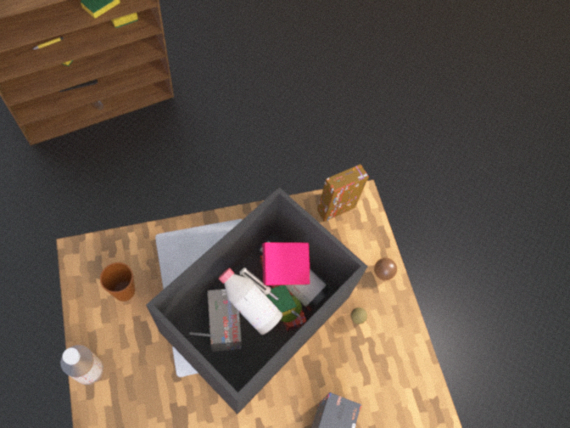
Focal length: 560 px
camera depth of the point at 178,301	122 centimeters
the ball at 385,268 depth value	136 centimeters
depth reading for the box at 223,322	125 centimeters
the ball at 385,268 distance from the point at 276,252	30 centimeters
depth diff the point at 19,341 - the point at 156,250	58 centimeters
